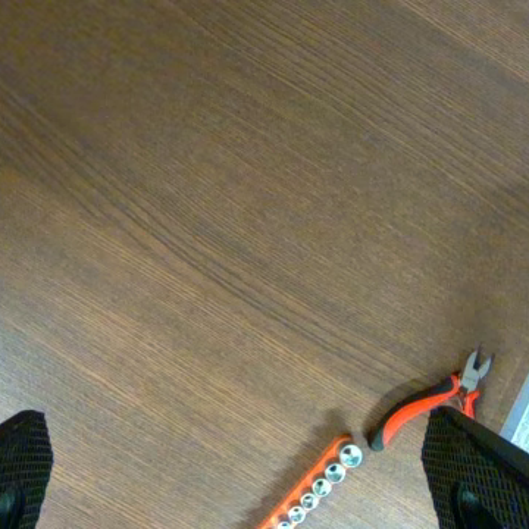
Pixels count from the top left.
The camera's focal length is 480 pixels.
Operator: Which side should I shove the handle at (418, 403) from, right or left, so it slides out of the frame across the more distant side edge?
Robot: right
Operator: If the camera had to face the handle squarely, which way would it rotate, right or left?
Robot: right
